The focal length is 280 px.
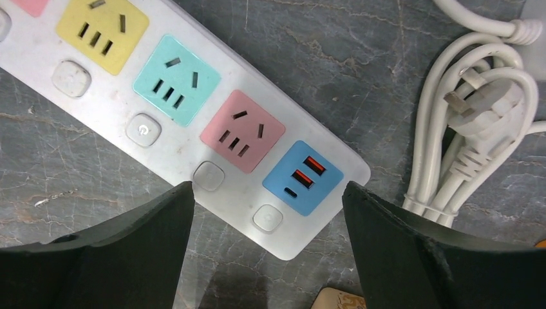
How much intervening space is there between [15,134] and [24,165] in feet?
0.07

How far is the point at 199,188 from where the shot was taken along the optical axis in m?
0.16

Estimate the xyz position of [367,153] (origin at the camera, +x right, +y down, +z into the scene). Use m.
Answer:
(0.063, -0.001, 0.183)

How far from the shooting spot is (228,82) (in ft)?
0.46

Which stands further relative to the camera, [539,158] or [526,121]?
[539,158]

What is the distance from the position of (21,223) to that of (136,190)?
0.09 meters

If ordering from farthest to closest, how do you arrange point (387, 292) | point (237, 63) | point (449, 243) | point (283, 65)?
point (283, 65) → point (237, 63) → point (387, 292) → point (449, 243)

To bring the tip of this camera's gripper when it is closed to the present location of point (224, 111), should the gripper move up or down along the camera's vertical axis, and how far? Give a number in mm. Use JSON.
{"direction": "up", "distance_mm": 40}

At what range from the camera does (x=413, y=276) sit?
77 millimetres

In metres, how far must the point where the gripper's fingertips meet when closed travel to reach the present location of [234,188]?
0.02

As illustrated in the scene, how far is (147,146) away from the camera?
5.85 inches

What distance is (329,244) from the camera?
203mm

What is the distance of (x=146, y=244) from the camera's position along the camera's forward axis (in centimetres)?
9.2

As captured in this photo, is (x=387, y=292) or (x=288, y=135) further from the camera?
(x=288, y=135)

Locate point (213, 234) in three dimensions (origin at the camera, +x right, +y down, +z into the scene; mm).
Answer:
(-42, 56, 200)

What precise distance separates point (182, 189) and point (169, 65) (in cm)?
6.1

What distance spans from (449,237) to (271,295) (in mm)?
172

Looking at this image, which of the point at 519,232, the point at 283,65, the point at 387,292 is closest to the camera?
the point at 387,292

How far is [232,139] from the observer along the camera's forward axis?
0.486ft

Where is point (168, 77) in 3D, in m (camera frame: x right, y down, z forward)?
(-0.052, -0.039, 0.138)

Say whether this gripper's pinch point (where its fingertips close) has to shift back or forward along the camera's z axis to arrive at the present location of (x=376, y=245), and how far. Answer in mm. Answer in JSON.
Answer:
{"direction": "back", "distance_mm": 47}

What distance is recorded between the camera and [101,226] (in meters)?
0.09

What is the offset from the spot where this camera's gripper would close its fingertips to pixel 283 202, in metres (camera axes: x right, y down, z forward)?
(0.008, 0.010, 0.010)

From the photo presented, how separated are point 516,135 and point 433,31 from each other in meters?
0.07

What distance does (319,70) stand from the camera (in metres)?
0.17

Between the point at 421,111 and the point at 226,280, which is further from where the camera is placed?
the point at 226,280

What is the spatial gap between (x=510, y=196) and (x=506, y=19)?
0.12m
